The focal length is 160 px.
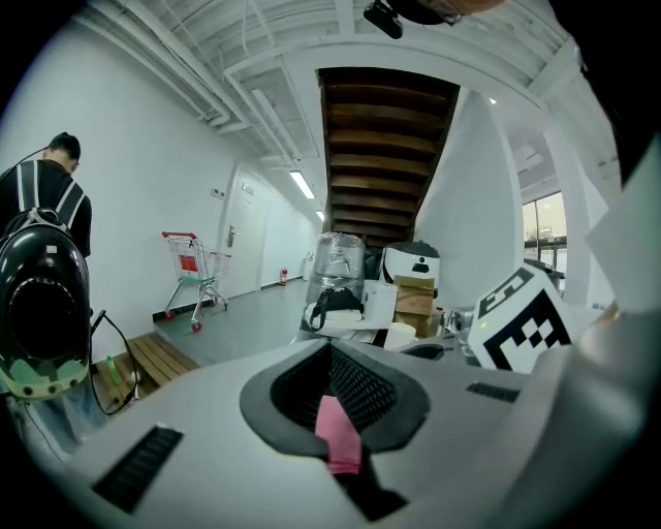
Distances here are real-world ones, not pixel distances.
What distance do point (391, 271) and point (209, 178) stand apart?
2.31 m

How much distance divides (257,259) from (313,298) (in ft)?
5.98

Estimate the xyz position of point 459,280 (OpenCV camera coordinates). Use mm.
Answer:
(1119, 153, 1123)

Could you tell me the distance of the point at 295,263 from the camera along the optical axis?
4624 millimetres

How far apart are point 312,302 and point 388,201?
1624 mm

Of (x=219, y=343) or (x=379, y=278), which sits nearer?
(x=219, y=343)

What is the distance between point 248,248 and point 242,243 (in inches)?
7.47

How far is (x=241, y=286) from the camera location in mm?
2409

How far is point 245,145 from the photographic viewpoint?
1853mm

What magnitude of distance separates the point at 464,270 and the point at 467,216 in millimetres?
468

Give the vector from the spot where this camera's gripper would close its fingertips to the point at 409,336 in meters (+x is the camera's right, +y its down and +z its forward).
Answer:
(0.224, 0.161, 0.292)

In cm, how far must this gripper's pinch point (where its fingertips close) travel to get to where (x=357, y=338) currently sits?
125.2

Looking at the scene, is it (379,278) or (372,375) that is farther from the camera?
(379,278)

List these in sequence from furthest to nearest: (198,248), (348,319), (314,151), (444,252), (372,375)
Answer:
(314,151) > (444,252) > (198,248) > (348,319) > (372,375)

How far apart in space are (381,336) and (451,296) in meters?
0.74

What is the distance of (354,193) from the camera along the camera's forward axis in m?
2.02

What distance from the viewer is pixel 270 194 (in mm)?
2832

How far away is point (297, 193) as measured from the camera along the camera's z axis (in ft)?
13.10

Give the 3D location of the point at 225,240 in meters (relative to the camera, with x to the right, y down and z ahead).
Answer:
(-1.472, -0.321, 1.954)

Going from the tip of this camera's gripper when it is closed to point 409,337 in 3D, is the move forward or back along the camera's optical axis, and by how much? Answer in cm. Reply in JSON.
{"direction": "forward", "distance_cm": 29.1}

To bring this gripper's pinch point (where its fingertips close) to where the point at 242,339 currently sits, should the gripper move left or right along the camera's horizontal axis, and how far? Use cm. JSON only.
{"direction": "left", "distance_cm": 83.6}

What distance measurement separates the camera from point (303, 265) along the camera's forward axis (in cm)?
471.4

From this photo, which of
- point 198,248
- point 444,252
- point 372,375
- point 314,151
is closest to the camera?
point 372,375

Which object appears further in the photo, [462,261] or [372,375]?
[462,261]

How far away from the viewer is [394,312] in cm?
110.7

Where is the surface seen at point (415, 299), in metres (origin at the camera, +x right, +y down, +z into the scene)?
(0.664, 0.281, 1.104)

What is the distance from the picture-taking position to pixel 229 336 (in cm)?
126.6
